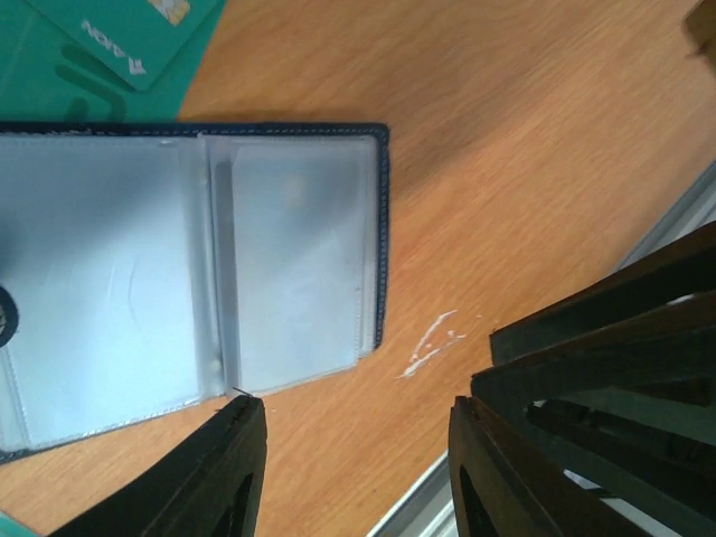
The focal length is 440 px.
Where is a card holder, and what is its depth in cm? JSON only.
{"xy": [187, 263], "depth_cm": 14.5}
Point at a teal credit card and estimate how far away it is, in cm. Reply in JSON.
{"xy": [135, 36], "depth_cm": 12.9}
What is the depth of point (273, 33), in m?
0.151
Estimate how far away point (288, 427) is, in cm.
19.9
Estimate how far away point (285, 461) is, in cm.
20.3
